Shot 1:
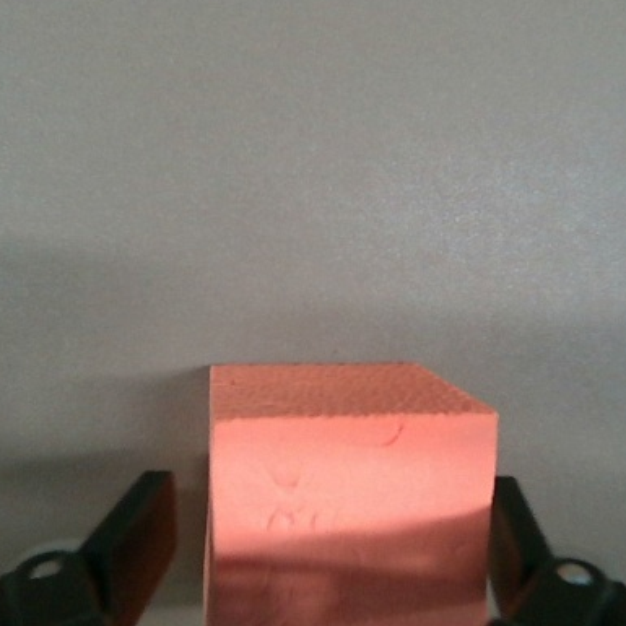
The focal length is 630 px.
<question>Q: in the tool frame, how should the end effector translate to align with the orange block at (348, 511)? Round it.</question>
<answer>Right: 0.01 m, then up: 0.02 m</answer>
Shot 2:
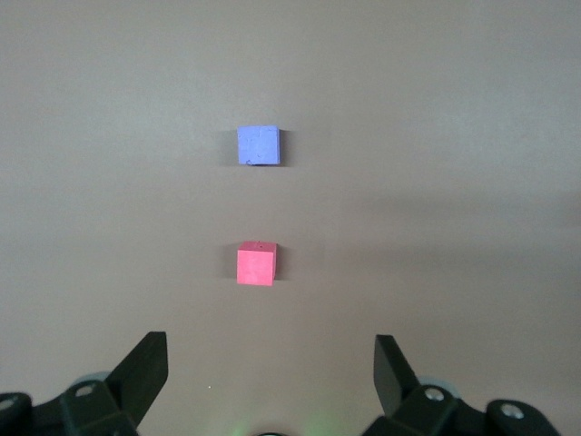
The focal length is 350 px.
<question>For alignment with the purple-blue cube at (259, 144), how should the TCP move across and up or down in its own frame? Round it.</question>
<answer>Left: 0.04 m, then up: 0.15 m</answer>
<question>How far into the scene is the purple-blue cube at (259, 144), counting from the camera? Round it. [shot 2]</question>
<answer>Roughly 0.55 m</answer>
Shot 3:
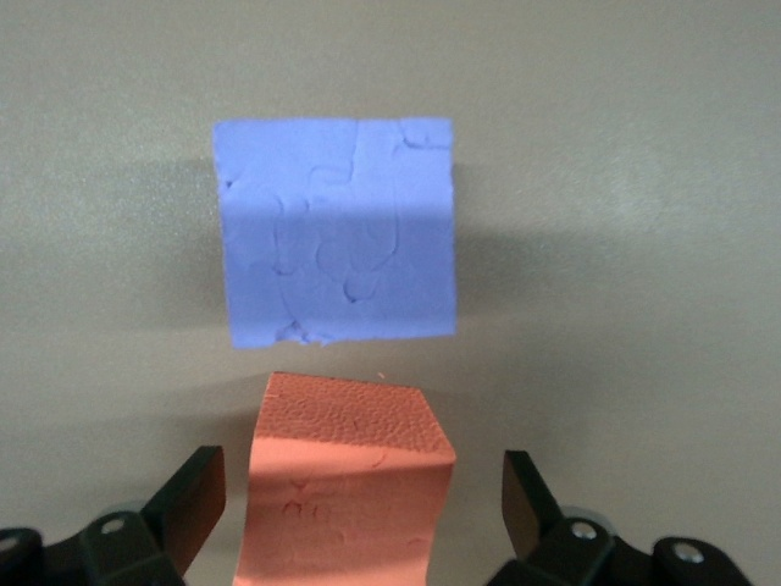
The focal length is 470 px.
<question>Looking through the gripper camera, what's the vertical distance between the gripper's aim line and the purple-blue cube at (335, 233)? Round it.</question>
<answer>Up: 0.08 m</answer>
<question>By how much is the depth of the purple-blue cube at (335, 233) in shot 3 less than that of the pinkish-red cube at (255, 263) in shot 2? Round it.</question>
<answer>0.46 m</answer>
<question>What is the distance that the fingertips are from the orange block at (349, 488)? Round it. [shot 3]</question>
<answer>Roughly 0.03 m</answer>
